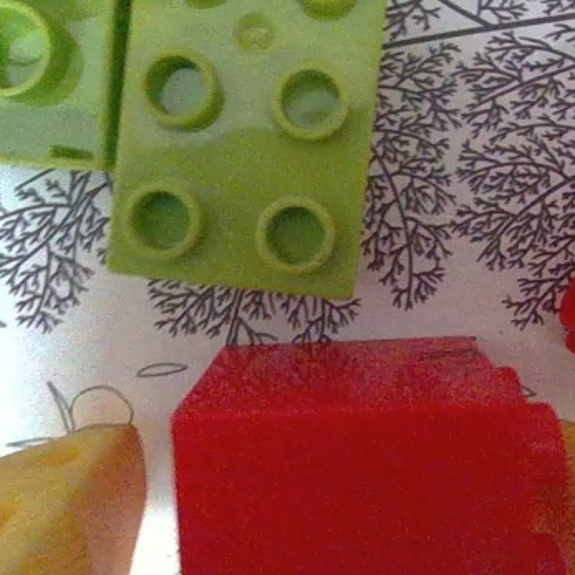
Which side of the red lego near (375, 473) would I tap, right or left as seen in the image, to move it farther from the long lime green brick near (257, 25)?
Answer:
left
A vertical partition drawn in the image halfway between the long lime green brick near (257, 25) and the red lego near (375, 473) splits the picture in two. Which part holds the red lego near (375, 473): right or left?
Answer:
right
